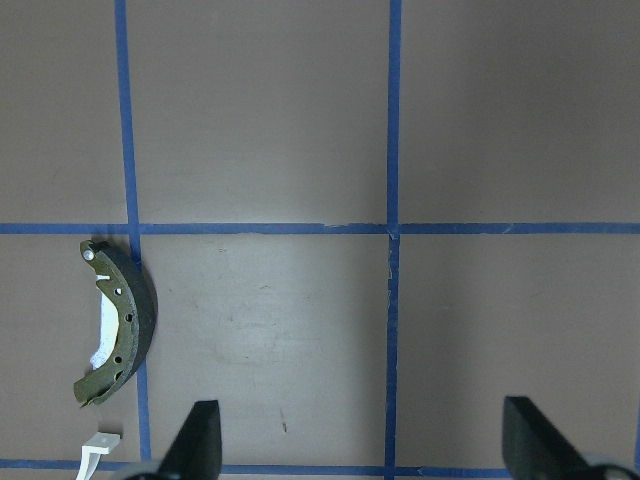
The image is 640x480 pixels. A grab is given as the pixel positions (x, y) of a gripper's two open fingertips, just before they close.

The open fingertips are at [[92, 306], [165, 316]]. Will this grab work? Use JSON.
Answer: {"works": true}

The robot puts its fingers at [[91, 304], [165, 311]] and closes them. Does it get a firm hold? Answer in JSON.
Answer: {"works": true}

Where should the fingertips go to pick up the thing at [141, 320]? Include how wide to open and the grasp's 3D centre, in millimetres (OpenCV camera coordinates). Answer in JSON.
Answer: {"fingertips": [[92, 320], [163, 328]], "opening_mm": 68, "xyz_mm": [-182, 78, 435]}

